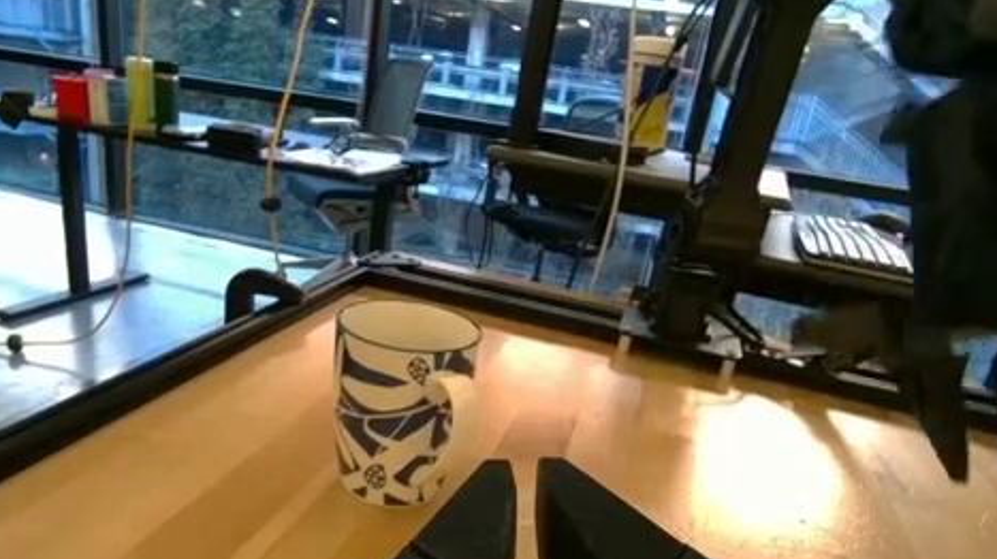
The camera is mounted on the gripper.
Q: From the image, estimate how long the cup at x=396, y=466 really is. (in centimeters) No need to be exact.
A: 12 centimeters
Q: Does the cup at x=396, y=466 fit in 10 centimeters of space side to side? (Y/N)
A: Y
